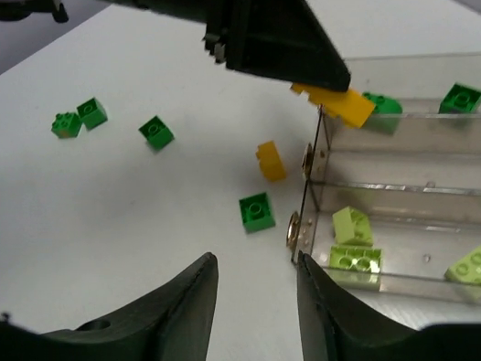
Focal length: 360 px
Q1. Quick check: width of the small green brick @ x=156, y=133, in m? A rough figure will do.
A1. Approx. 0.04 metres.

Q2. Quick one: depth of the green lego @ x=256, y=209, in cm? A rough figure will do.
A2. Approx. 38 centimetres.

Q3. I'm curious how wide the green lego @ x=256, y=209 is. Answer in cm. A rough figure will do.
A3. Approx. 3 centimetres.

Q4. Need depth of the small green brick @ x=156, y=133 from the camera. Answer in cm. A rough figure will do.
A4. Approx. 46 centimetres.

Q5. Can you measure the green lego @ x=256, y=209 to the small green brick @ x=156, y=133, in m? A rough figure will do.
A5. Approx. 0.18 metres.

